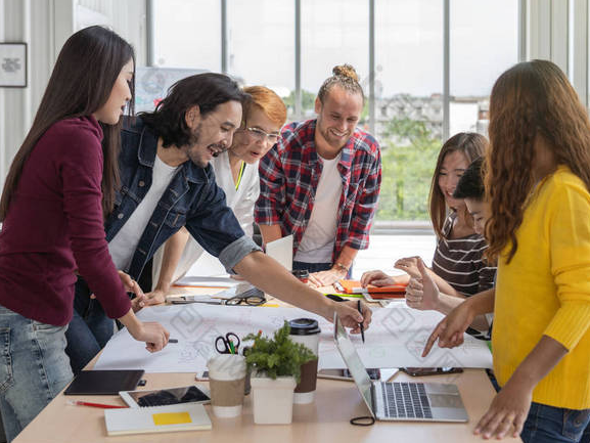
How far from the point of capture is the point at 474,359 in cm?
171

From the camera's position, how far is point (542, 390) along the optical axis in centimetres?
141

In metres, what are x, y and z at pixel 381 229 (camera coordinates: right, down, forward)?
(0.98, 0.09, 8.08)

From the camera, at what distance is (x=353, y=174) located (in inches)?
125

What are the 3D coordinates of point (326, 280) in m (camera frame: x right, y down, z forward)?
(0.12, 0.23, 2.79)

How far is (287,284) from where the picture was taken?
210cm

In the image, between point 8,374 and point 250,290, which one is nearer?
point 8,374

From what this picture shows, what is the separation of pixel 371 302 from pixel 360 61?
19.0ft

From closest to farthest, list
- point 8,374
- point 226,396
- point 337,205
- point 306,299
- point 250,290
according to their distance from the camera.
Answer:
point 226,396 < point 8,374 < point 306,299 < point 250,290 < point 337,205

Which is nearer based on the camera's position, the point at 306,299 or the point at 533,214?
the point at 533,214

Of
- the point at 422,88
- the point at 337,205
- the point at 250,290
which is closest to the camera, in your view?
the point at 250,290

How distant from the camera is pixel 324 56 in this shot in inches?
311

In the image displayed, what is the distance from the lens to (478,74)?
7.77 metres

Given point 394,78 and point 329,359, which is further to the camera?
point 394,78

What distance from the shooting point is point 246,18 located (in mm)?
7961

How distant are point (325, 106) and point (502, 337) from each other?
5.76 ft

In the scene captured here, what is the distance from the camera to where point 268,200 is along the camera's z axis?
323cm

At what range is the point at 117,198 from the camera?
2.09 metres

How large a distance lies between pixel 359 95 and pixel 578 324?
1863 mm

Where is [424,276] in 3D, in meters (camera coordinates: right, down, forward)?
(0.39, 0.16, 2.12)

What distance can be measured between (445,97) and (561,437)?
6.71 m

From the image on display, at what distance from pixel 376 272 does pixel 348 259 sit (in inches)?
16.0

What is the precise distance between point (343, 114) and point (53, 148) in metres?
1.67
